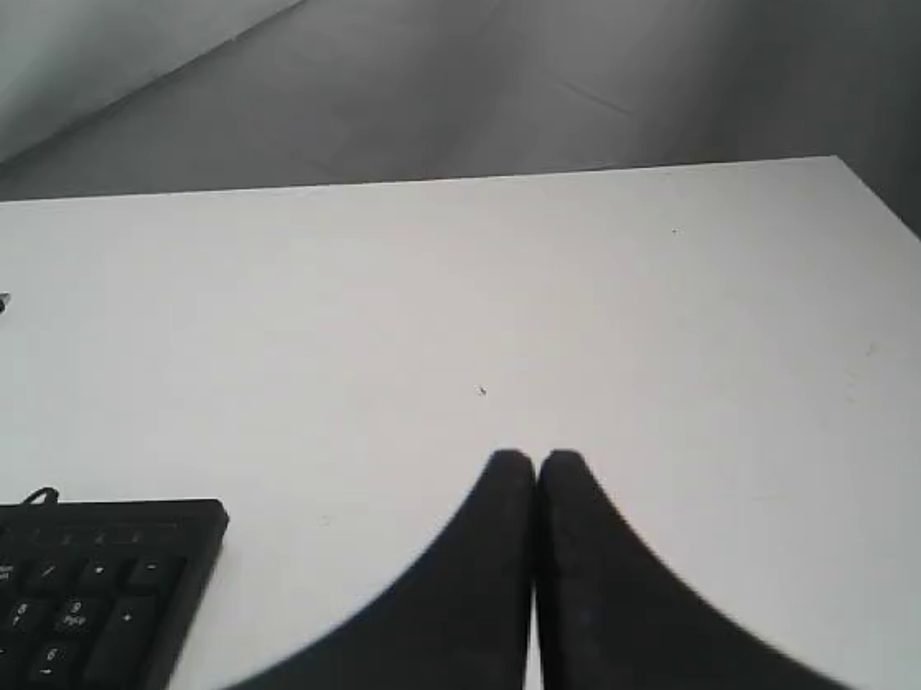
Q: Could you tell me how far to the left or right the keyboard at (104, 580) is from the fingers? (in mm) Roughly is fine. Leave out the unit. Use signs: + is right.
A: -150
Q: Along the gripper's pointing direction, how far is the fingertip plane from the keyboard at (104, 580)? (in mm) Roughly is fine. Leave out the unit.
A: 143
